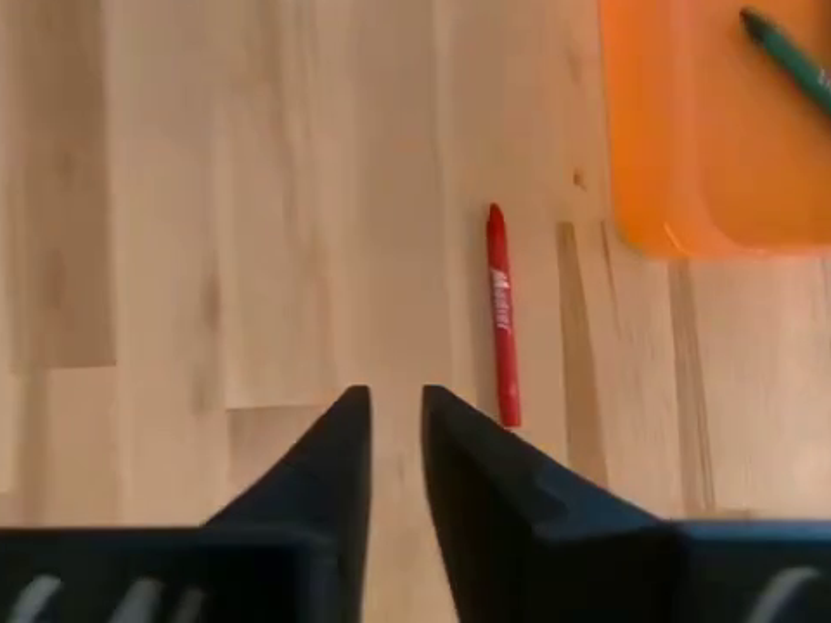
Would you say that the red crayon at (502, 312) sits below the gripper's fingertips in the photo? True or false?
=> False.
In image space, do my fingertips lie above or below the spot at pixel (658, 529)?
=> The fingertips appear above the spot at pixel (658, 529) in the picture.
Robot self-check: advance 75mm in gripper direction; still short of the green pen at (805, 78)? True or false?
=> True
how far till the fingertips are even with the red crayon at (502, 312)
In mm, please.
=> Around 112mm forward.
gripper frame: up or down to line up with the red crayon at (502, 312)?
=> In the end effector's frame, the vertical direction toward the red crayon at (502, 312) is down.
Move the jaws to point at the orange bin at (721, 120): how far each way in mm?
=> 138mm to the right and 49mm up, then it's aligned.
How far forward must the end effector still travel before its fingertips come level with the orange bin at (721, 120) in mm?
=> 140mm forward.
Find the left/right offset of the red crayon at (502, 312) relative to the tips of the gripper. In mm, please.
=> Roughly 50mm to the right.
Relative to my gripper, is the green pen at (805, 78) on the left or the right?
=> Right.
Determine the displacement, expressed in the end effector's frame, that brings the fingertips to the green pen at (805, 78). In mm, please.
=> The fingertips will meet the green pen at (805, 78) after a gripper-frame move of 165mm to the right, 65mm up and 138mm forward.
